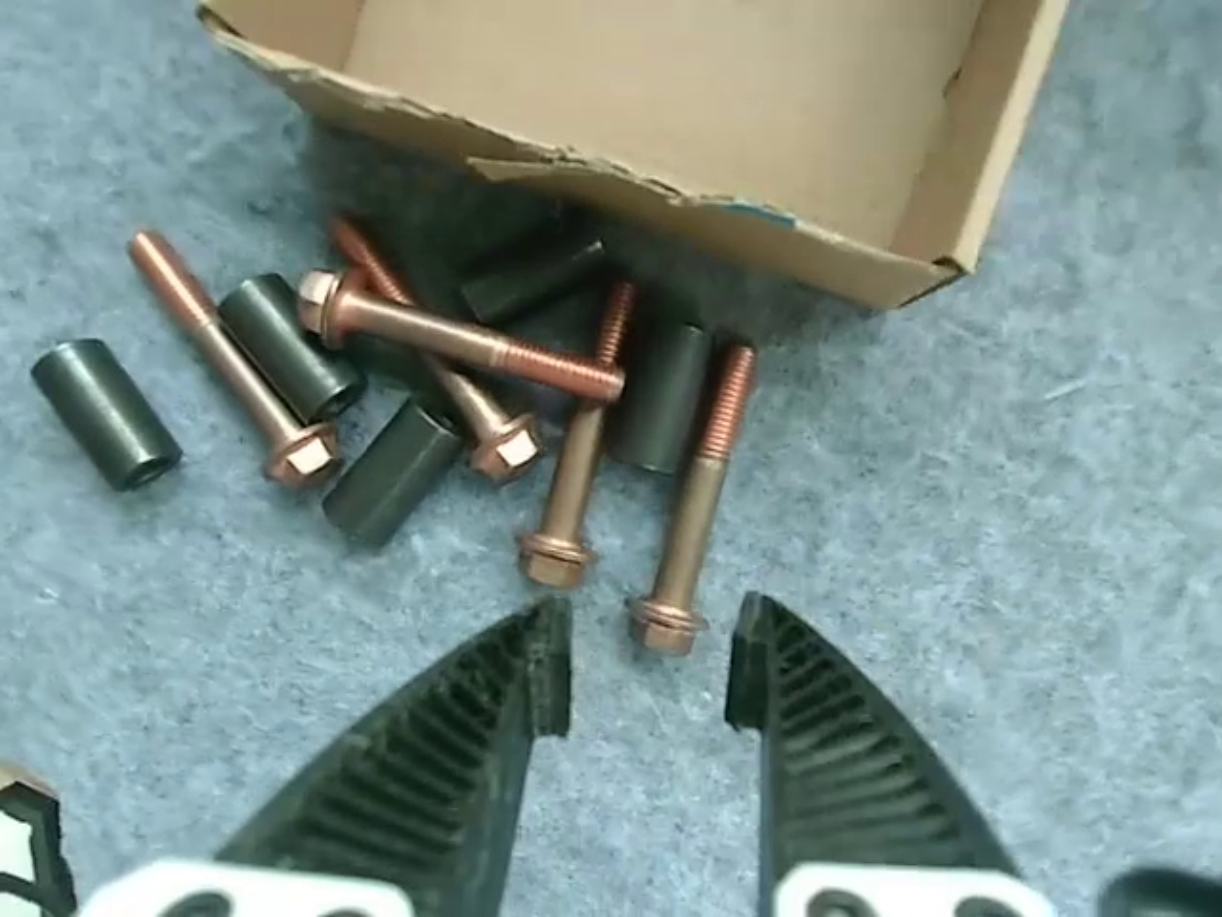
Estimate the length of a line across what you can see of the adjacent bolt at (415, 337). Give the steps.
Real size ≈ 7.3 cm
Edges: (300, 299), (608, 402)
Size in pixels = √((608 - 300)² + (402 - 299)²) = 325 px
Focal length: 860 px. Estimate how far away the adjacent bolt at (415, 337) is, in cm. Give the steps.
Distance = focal length · real size / size in pixels = 860 · 7.3 / 325 = 19.3 cm
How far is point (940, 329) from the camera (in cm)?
21.0
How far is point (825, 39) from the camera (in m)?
0.208
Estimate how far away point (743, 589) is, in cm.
21.5
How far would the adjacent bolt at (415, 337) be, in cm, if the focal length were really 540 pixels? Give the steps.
Distance = focal length · real size / size in pixels = 540 · 7.3 / 325 = 12.1 cm
